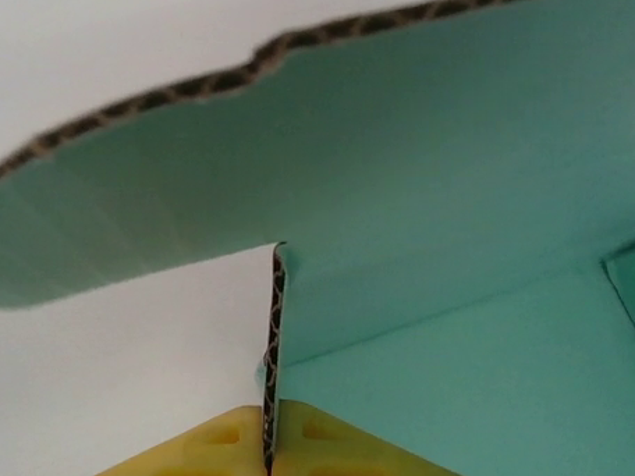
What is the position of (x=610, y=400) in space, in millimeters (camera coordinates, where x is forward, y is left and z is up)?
(213, -108, -60)

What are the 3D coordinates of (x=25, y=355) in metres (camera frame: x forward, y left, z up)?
(0.209, 0.117, -0.047)

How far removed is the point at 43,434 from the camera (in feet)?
0.656

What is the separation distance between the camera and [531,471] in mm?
203

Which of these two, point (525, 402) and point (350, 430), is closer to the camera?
point (350, 430)

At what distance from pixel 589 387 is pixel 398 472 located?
0.564 ft

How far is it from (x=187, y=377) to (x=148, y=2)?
188 millimetres

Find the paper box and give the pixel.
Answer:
[454, 176]

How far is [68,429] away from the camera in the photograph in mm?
201

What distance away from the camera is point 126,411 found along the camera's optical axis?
20.5cm

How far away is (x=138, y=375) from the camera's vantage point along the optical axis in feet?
0.689

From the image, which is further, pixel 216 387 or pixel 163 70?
pixel 163 70

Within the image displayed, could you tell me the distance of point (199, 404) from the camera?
208 millimetres

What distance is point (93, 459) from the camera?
0.199 metres

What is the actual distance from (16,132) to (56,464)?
14.7cm

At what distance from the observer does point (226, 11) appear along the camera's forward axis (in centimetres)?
27.0

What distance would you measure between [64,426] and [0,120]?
14.4 centimetres

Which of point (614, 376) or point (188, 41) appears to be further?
point (188, 41)
